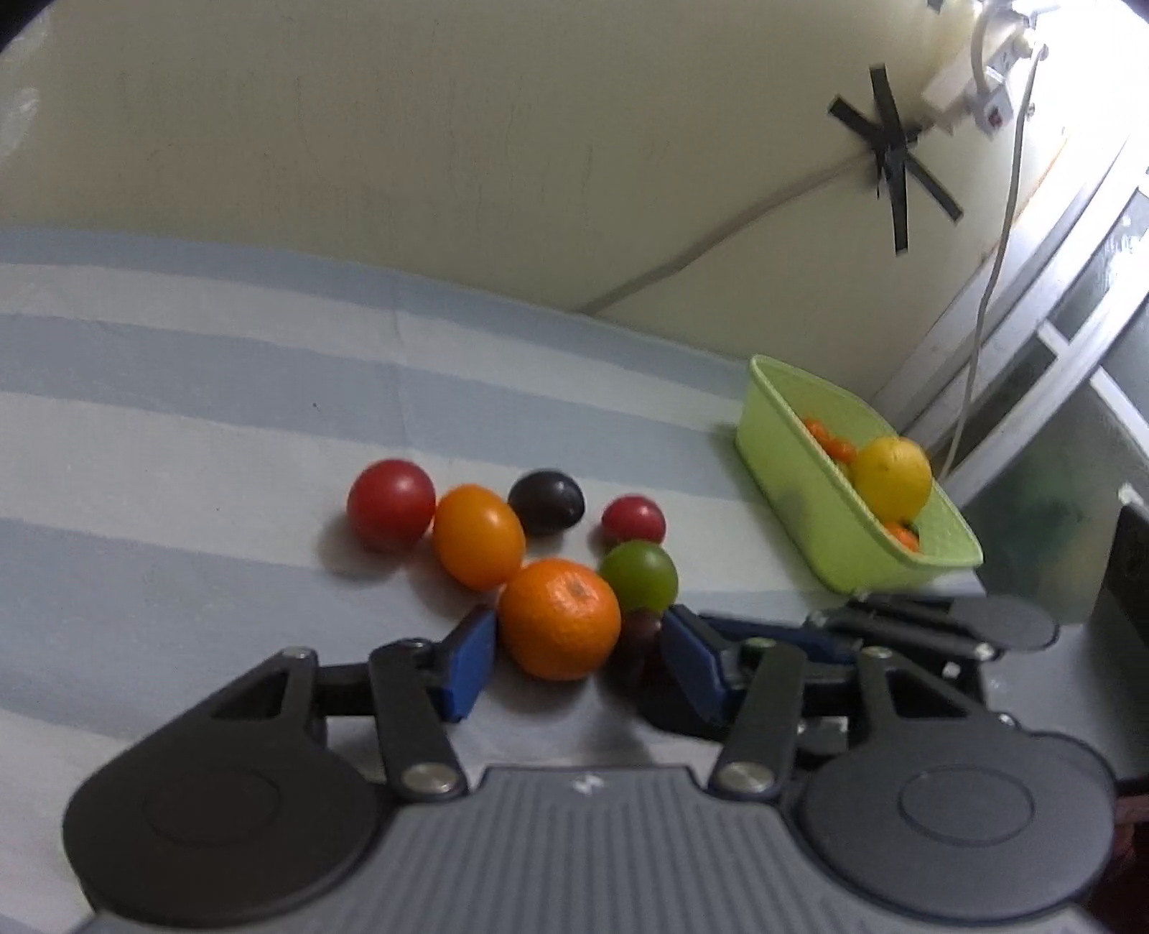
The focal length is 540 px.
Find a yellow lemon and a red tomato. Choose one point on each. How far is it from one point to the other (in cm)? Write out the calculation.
Yellow lemon: at (891, 475), depth ≈ 31.8 cm
Red tomato: at (393, 494), depth ≈ 15.6 cm
Difference across the image ≈ 26.3 cm
Depth difference = 31.8 - 15.6 = 16.2 cm
Total distance = √(difference across the image² + depth difference²) = √(26.3² + 16.2²) = 30.9 cm
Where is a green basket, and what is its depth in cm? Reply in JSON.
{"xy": [827, 520], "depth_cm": 26.6}
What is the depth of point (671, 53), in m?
0.259
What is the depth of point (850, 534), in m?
0.252
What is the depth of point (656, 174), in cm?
33.3
